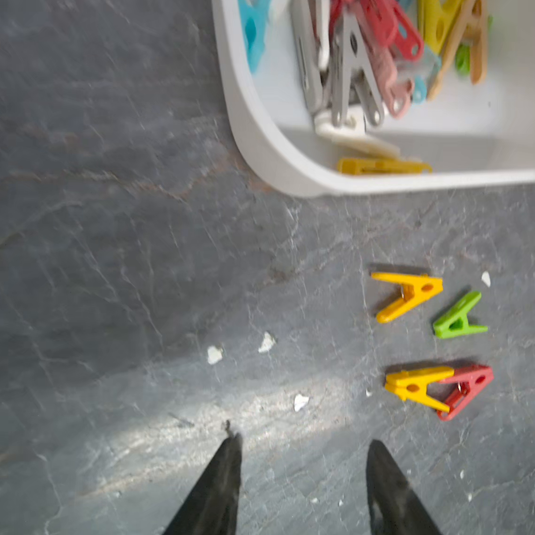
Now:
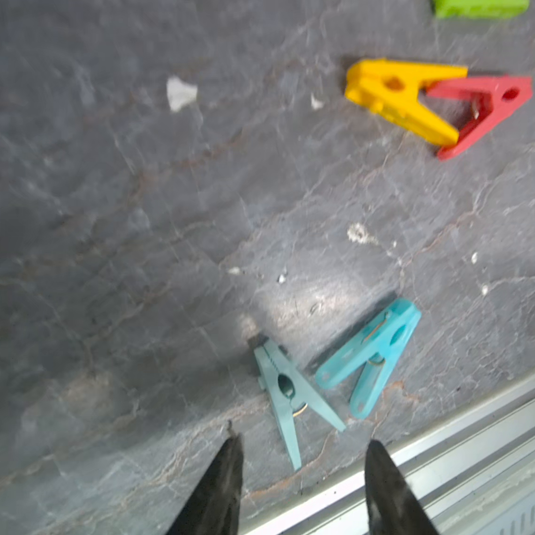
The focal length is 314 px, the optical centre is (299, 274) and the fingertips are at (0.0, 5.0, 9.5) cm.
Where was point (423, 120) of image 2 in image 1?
[430, 403]
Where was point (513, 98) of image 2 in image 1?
[482, 381]
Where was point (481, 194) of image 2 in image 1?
[465, 431]
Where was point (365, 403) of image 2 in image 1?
out of view
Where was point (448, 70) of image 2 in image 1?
[443, 373]
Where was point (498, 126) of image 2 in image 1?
[474, 396]
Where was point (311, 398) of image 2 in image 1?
out of view
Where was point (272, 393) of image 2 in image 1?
out of view
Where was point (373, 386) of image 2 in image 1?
out of view
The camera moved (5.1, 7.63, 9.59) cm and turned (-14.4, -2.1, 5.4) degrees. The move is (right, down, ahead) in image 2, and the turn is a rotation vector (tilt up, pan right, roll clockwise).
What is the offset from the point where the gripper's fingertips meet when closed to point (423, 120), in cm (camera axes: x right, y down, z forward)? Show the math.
Match in image 1: (430, 403)
Lens distortion: small, but non-square pixels can throw off triangulation
Depth by eye ~ 12.6 cm
Right of the camera ~ 5.0 cm
Down from the camera ~ -5.8 cm
From the fingertips = (right, down, depth) - fingertips = (5.0, -5.8, 12.6) - (0.0, 5.0, 9.5) = (5.0, -10.8, 3.1) cm
Is that point where the fingertips would close? no
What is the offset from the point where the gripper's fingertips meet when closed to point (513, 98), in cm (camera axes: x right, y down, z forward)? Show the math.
Match in image 1: (482, 381)
Lens distortion: small, but non-square pixels can throw off triangulation
Depth by eye ~ 14.3 cm
Right of the camera ~ 9.7 cm
Down from the camera ~ -7.5 cm
From the fingertips = (right, down, depth) - fingertips = (9.7, -7.5, 14.3) - (0.0, 5.0, 9.5) = (9.7, -12.5, 4.8) cm
Is that point where the fingertips would close? no
